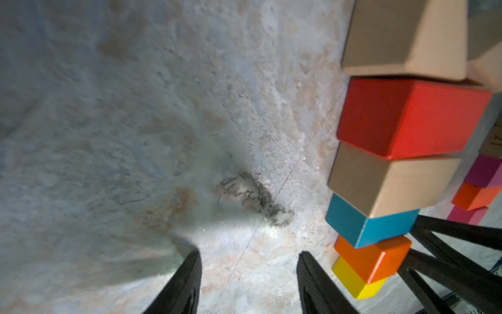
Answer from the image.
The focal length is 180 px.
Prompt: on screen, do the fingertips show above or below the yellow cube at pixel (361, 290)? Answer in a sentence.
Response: The fingertips appear above the yellow cube at pixel (361, 290) in the picture.

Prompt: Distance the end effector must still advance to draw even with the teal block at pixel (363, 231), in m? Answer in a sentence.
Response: The approach depth from the fingertips to the teal block at pixel (363, 231) is about 0.008 meters.

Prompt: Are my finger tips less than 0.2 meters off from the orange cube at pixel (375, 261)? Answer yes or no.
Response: yes

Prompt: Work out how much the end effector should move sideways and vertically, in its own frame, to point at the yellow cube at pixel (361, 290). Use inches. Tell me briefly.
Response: Shift 3.3 inches right and 1.9 inches down.

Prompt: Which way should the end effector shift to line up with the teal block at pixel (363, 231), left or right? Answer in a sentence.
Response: Relative to my fingers, the teal block at pixel (363, 231) is on my right.

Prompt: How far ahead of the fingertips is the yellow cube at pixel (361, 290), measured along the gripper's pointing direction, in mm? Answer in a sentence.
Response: The forward distance from the fingertips along the gripper's axis to the yellow cube at pixel (361, 290) is 11 millimeters.

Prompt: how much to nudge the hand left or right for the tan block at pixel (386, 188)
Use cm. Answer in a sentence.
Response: The TCP must translate sideways to align with the tan block at pixel (386, 188), by 6.3 centimeters right.

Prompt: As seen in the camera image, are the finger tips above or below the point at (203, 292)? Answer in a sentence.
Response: In the camera image, the finger tips are above the point at (203, 292).

